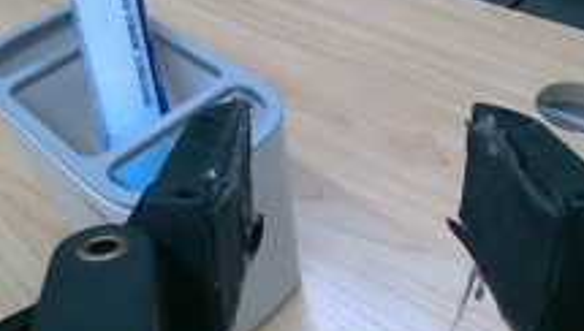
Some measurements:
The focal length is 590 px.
**What is the distance between the camera and pixel 528,109? Reply in plain English.**
Around 0.371 m.

**How far away does the grey holder at 145,161 sit from the point where this was shot? Reply in plain English.**
The depth is 0.221 m.

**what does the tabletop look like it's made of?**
it looks like light wood or a wood-effect laminate, with visible grain.

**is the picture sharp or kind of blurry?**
it's a bit soft and low-res, so fine details like small print are hard to make out.

**Give me the range from the camera to pixel 316,291. Reply in plain English.**
I'd say 0.298 m.

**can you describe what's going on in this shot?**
two dark gripper fingers with worn, ragged inner pads are held open above a light wood-look table. behind the left one is a grey holder with compartments, and a blue and white item with printing on it is standing in it. there's also part of a round metallic-looking thing at the right edge.

